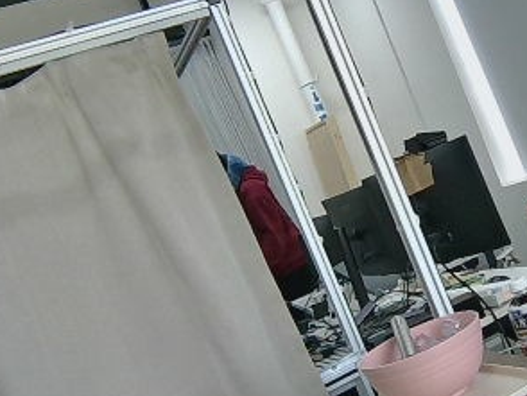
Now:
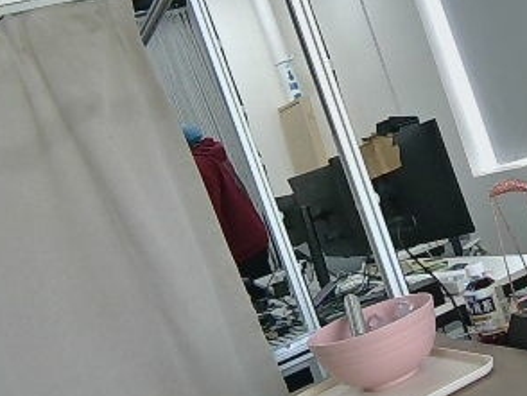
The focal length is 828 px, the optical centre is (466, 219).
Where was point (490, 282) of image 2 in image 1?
out of view
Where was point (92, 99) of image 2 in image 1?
[133, 137]
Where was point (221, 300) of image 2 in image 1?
[267, 326]
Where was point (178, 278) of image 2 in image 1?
[224, 307]
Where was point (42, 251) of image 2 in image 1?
[93, 288]
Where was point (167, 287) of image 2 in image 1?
[215, 316]
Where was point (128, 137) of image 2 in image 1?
[169, 171]
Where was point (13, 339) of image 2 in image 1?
[70, 375]
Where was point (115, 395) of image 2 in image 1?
out of view
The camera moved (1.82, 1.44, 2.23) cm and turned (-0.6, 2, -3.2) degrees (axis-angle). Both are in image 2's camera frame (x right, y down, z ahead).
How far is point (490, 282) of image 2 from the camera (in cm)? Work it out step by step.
Same point in image 1: out of view, so can't triangulate
Depth by eye: about 130.9 cm
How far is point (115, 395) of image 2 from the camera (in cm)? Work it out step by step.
Same point in image 1: out of view, so can't triangulate
Depth by eye: about 177.5 cm
